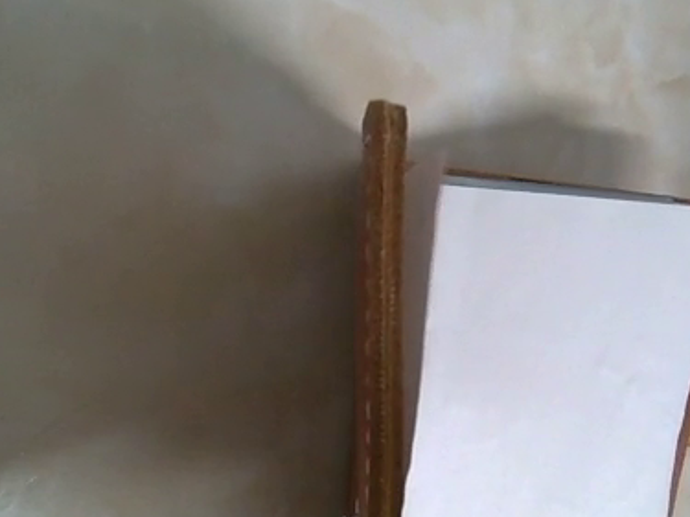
Input: Determine the distance from point (345, 486) to point (446, 76). Report lengths in metres. Reply in plain English.
Output: I get 0.085m.
Input: Please determine how far apart point (440, 344) and point (483, 225) are. Report lengths in metres. Reply in plain English.
Output: About 0.024m.
Input: Which of point (372, 501) and point (446, 76) is the camera farther from? Reply in plain English.
Output: Farther: point (446, 76)
Input: what is distance of point (48, 146) to the camera
Report lengths in metres. Reply in plain English.
Output: It's 0.104m away.
Input: I want to know how far point (372, 501) is from point (289, 74). Report lengths in metres. Reply in plain English.
Output: Roughly 0.077m in a straight line.
Input: Need depth of point (289, 74) from the camera. Report lengths in metres. Reply in plain English.
Output: About 0.126m.
Input: Let me know the depth of point (440, 344). Report lengths in metres. Reply in plain English.
Output: I'd say 0.136m.
